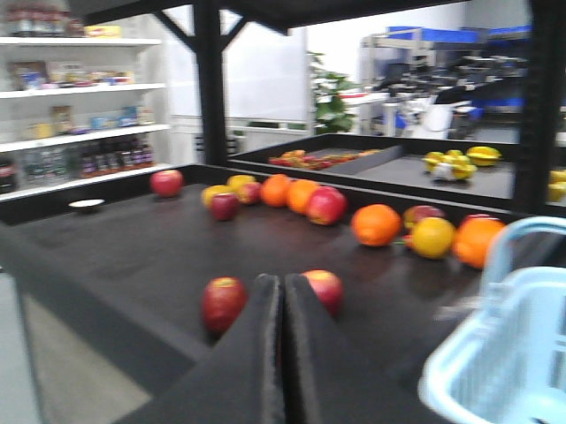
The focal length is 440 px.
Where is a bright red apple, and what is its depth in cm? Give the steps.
Location: (325, 283)
Opposite edges: (315, 269), (340, 305)
Size in the image = sqrt((340 - 315)^2 + (305 - 269)^2) = 44 px
Actual size: about 6.5 cm
Distance = focal length * actual size / size in the image = 440 * 6.5 / 44 = 65.0 cm
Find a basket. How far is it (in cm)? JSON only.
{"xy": [498, 370], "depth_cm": 39.5}
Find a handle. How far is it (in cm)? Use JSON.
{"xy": [498, 265], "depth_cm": 35.8}
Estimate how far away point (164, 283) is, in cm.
81.7
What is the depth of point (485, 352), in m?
0.36
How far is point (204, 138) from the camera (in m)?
1.56
